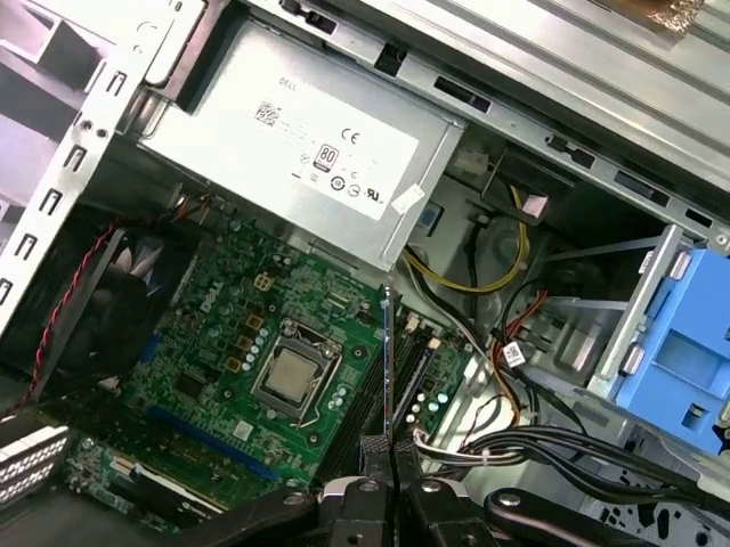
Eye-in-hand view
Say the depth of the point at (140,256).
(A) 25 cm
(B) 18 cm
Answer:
A
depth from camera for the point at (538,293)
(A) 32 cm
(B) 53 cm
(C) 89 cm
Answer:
A
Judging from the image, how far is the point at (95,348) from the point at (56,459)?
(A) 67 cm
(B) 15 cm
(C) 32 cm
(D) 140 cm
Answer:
B
